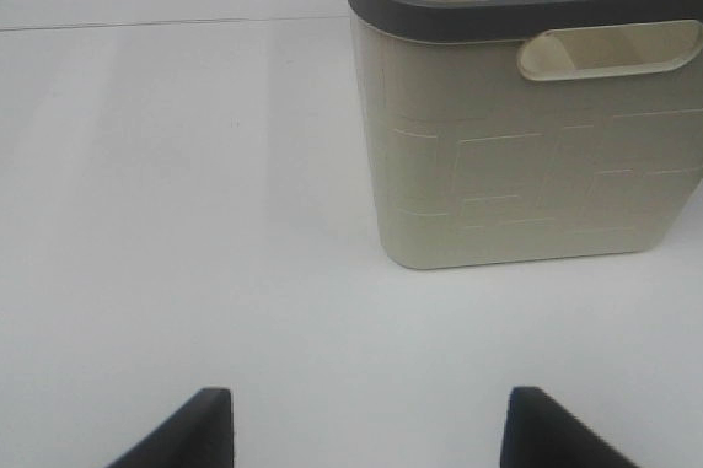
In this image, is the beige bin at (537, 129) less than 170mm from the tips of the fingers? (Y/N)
N
